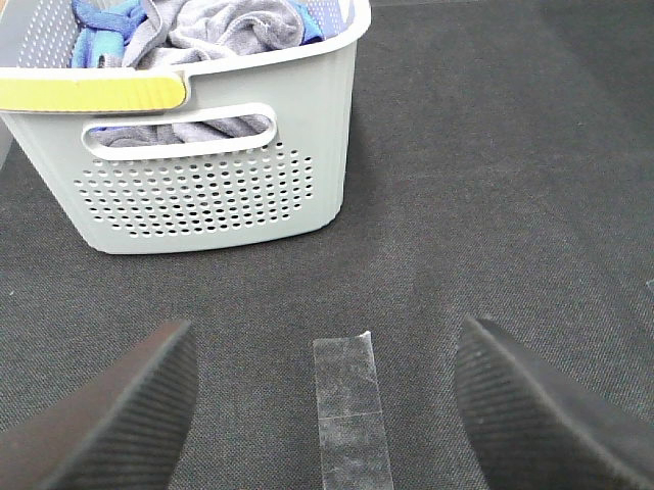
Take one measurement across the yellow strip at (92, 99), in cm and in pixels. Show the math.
Real span ≈ 2.0 cm
Endpoints: (92, 78), (93, 111)
Span in pixels = √((93 - 92)² + (111 - 78)²) = 33 px
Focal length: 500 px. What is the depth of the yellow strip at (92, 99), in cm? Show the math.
Depth = focal length × real span / span in pixels = 500 × 2.0 / 33 = 30.3 cm
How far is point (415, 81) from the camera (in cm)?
58.8
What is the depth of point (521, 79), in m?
0.587
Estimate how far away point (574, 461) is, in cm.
7.0
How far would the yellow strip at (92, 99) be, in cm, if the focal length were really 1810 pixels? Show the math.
Depth = focal length × real span / span in pixels = 1810 × 2.0 / 33 = 109.7 cm
